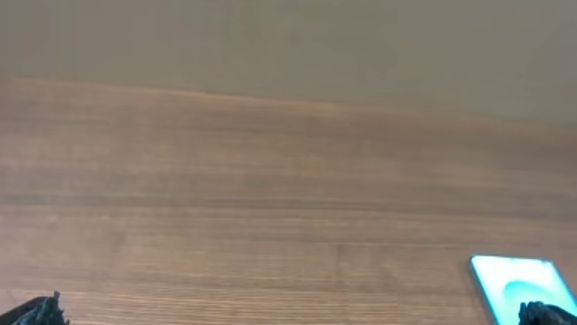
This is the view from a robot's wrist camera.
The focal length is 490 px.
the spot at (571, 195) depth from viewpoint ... 50.5 cm
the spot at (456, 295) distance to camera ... 35.9 cm
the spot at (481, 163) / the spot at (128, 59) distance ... 44.0 cm
